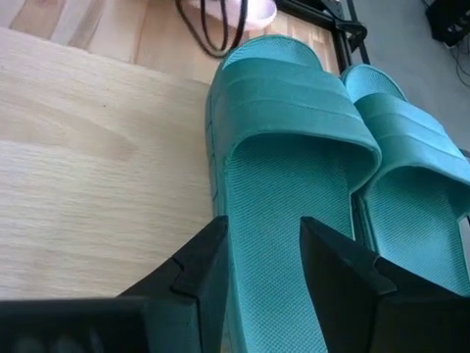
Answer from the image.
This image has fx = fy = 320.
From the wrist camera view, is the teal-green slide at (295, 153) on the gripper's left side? No.
